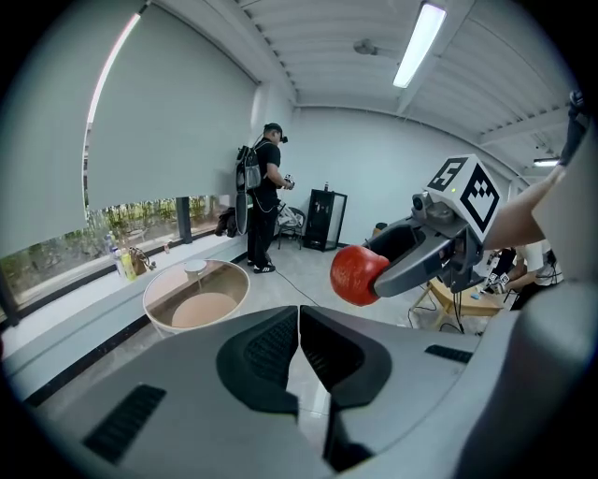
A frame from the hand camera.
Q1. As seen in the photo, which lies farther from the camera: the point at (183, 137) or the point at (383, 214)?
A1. the point at (383, 214)

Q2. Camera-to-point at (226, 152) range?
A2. 1.48 m

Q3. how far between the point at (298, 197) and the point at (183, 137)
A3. 2.25 m

